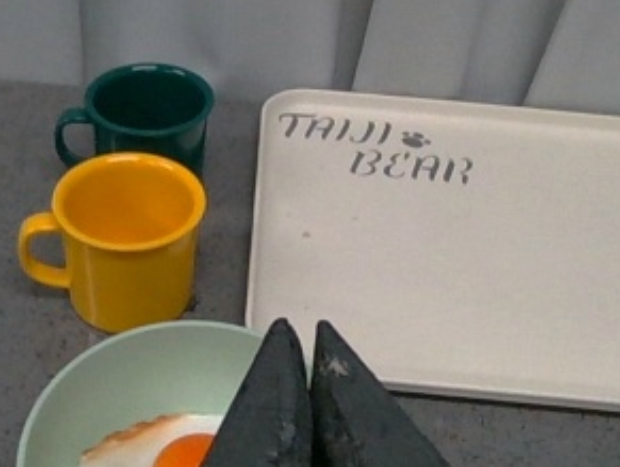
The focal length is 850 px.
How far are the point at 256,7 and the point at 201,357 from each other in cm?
30.2

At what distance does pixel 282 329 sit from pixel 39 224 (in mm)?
342

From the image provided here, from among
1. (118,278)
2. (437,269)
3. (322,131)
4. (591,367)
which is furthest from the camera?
(322,131)

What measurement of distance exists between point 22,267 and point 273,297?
136mm

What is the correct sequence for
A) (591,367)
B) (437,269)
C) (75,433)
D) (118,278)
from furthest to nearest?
(437,269) → (591,367) → (118,278) → (75,433)

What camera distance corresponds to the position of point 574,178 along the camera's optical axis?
1.982 feet

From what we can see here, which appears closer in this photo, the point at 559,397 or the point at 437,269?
the point at 559,397

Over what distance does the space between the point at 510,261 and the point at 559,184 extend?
0.322 feet

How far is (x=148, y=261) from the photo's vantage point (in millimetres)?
400

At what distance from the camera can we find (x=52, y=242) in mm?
463

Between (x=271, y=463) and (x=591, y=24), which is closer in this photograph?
(x=271, y=463)

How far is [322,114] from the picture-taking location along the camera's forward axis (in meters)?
0.63

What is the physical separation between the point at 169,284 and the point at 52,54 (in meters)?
0.28

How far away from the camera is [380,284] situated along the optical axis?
0.49 metres

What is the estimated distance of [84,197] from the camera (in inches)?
16.87

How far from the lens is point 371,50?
60.7 centimetres

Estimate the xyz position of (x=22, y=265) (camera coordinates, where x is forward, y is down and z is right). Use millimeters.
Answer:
(427, 17, -149)

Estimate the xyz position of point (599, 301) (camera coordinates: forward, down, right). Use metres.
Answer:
(0.507, 0.038, 0.163)

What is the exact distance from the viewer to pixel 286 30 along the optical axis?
0.60 meters

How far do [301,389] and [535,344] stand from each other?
408mm

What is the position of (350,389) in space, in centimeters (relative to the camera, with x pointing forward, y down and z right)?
(8.6, 1.5, 0.4)

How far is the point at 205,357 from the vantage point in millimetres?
376
